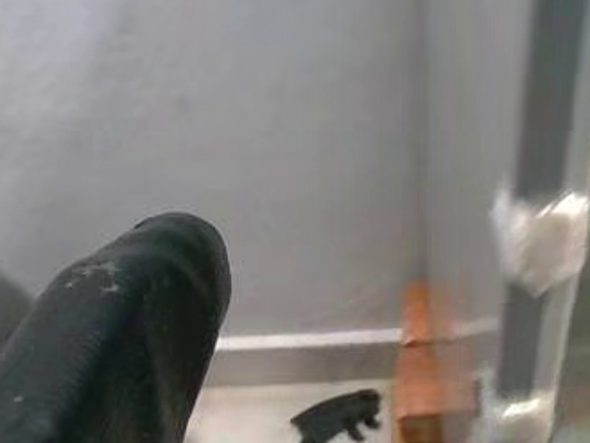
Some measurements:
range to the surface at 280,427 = 0.962 m
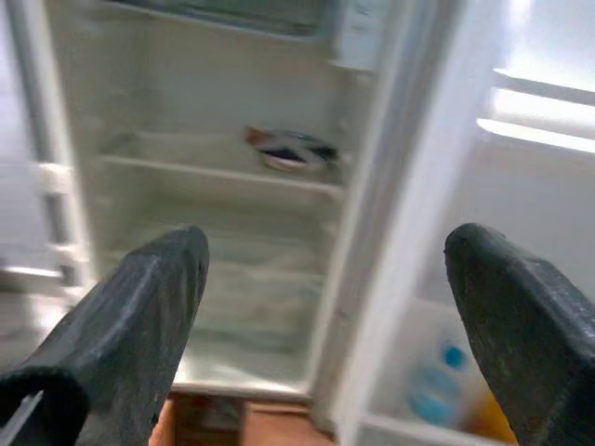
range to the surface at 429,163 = 0.405 m
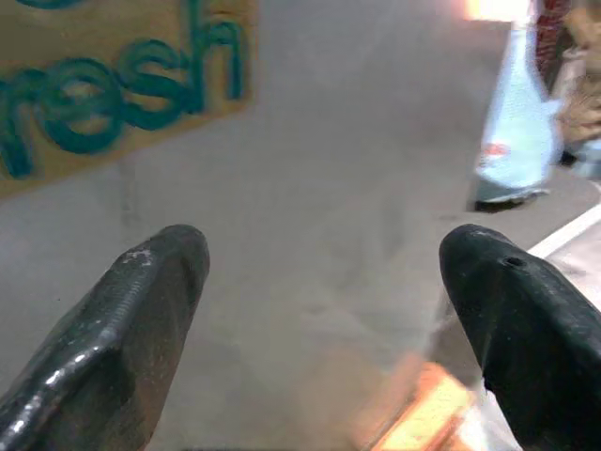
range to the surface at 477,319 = 0.085 m
